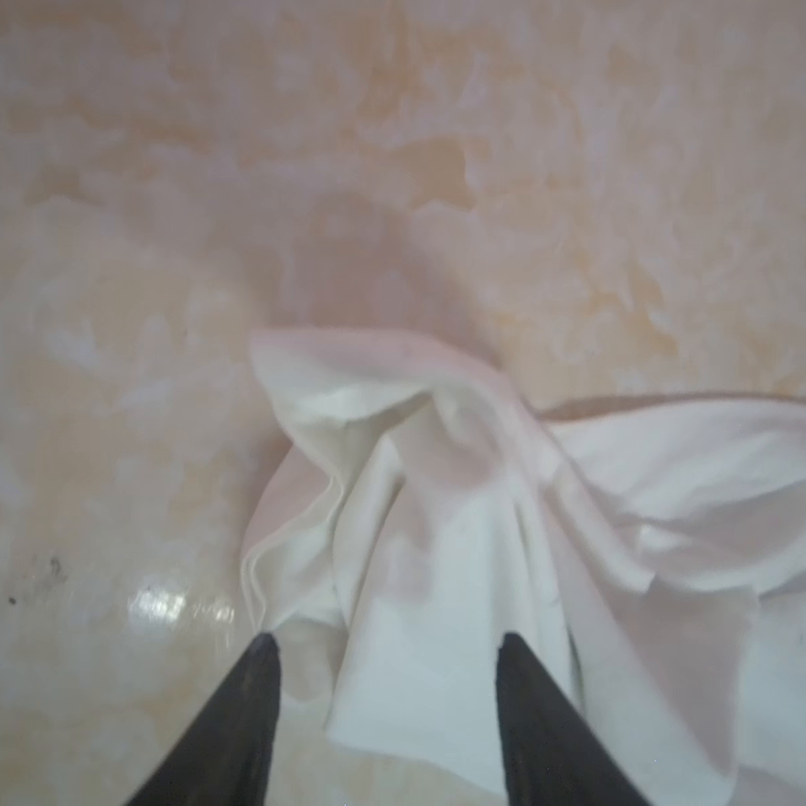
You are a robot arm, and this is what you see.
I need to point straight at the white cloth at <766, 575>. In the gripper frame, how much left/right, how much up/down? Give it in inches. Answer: 7.8in to the right, 3.5in down.
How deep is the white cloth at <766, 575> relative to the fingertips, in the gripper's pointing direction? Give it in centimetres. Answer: 10.6cm.
